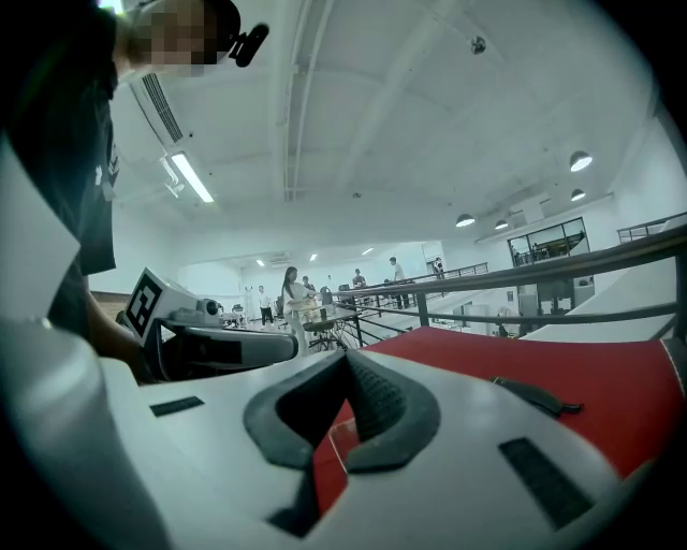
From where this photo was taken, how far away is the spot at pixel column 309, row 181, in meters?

About 3.49 m

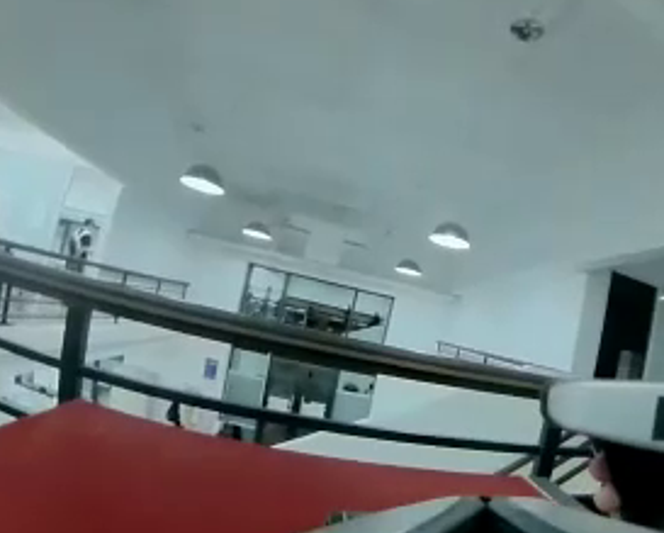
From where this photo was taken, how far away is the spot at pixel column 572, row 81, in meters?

About 2.77 m

